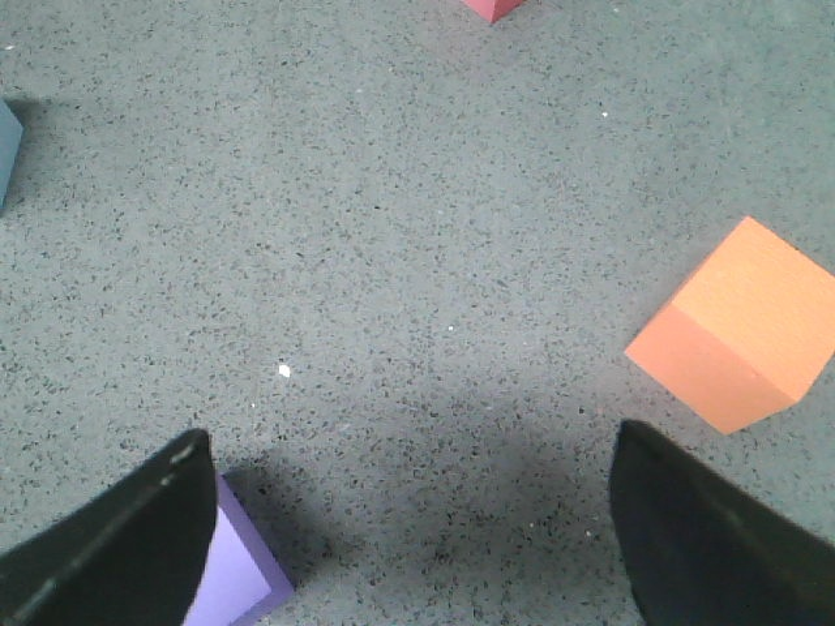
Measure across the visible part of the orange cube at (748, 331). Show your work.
Physical span ≈ 8.2 cm
Opposite edges: (688, 404), (809, 259)
Apparent span = √((809 − 688)² + (404 − 259)²) = 189 px
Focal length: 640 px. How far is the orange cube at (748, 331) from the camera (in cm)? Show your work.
Depth = focal length × physical span / apparent span = 640 × 8.2 / 189 = 27.8 cm
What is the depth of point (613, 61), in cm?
40.1
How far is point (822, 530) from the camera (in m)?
0.290
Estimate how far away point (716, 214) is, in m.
0.357
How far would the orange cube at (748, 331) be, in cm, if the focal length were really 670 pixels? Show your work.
Depth = focal length × physical span / apparent span = 670 × 8.2 / 189 = 29.1 cm
